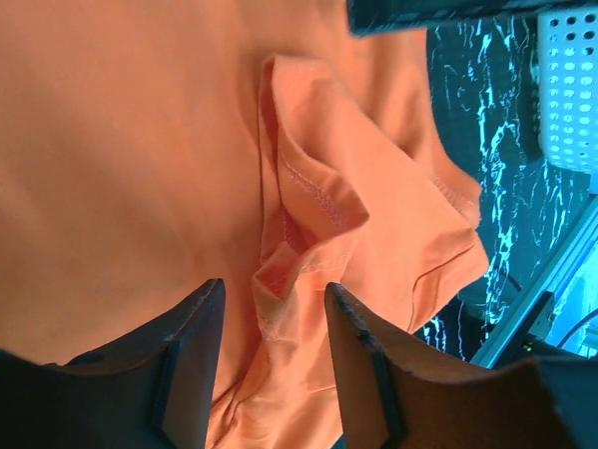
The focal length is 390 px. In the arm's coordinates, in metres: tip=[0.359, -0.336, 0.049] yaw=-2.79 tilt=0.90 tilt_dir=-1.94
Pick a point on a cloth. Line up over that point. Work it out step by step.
Cloth: pixel (155, 147)
Spot straight below the gripper: (228, 273)
Error right in the picture ≈ -0.030 m
Error up in the picture ≈ 0.054 m
Picture right, in the arm's axes = (cos(yaw), sin(yaw)) = (cos(-2.79), sin(-2.79)) = (-0.939, -0.344)
Picture up, in the arm's axes = (-sin(yaw), cos(yaw)) = (0.344, -0.939)
Move = error right · picture right + error up · picture up = -0.030 · (-0.939, -0.344) + 0.054 · (0.344, -0.939) = (0.047, -0.040) m
Goal = tip + move = (0.359, -0.336) + (0.047, -0.040) = (0.406, -0.376) m
Length of the move = √(0.047² + (-0.040)²) = 0.062 m
Lined up before moving (within 0.02 m)? 0.062 ≥ 0.02, so no
